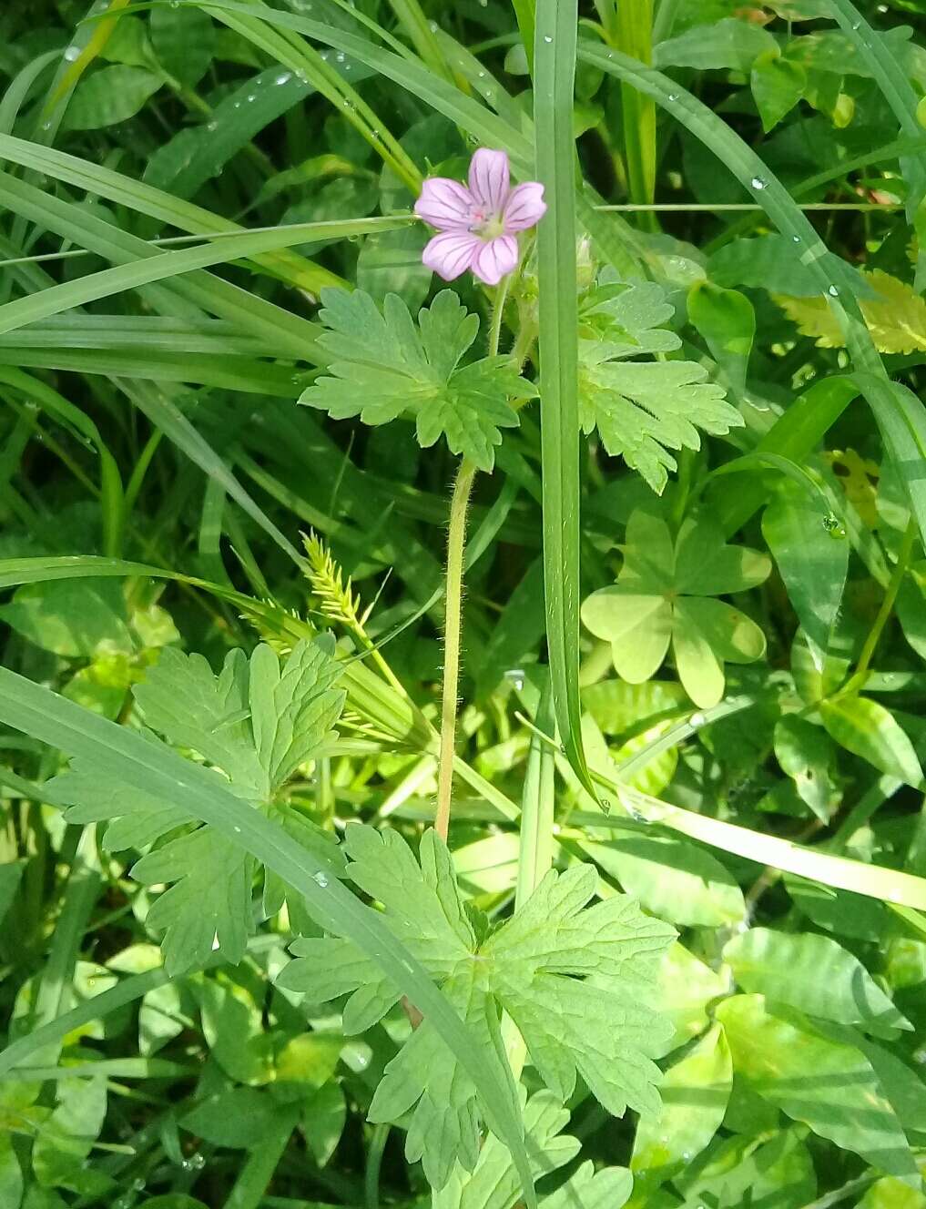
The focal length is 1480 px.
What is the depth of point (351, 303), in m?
0.21
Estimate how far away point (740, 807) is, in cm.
27.1
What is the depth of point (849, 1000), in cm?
23.6
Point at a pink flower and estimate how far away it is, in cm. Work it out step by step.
Position in the image: (478, 219)
Opposite edges: (438, 273), (506, 156)
Size in the image = sqrt((506 - 438)**2 + (273 - 156)**2) = 135 px
True size ~ 1.9 cm
Distance from the camera = focal length * true size / size in the image = 1480 * 1.9 / 135 = 20.8 cm
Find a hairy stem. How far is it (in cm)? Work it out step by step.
Position in the image: (458, 600)
Opposite edges: (439, 832), (502, 280)
Size in the image = sqrt((502 - 439)**2 + (832 - 280)**2) = 556 px
True size ~ 8.4 cm
Distance from the camera = focal length * true size / size in the image = 1480 * 8.4 / 556 = 22.4 cm
